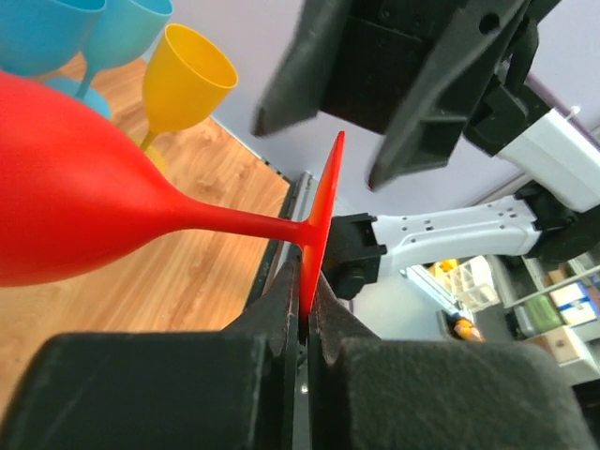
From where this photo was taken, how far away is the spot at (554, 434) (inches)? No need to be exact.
Roughly 1in.
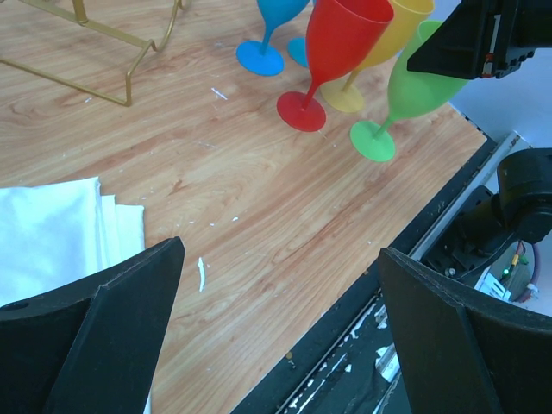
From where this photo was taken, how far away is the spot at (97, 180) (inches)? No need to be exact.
Roughly 12in.
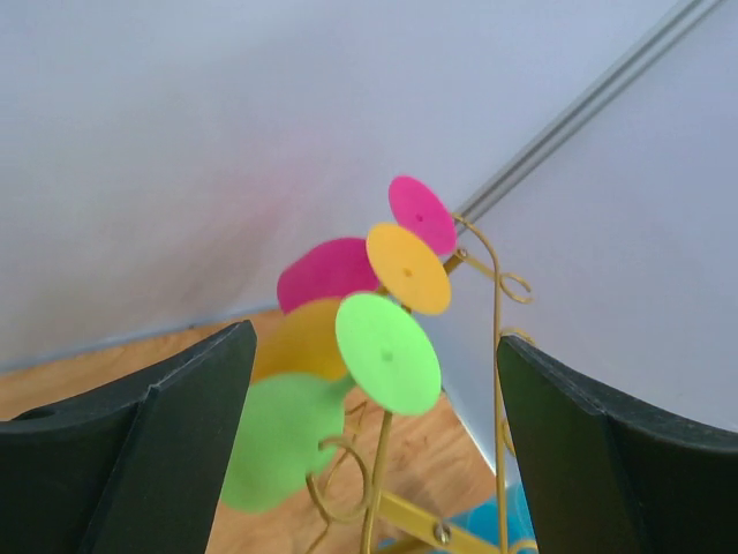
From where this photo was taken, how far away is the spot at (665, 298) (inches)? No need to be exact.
Roughly 24in.
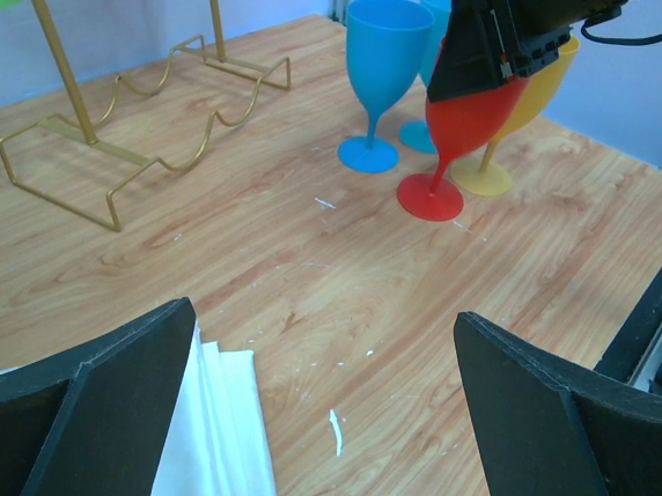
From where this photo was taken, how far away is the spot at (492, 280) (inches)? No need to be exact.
Roughly 17in.
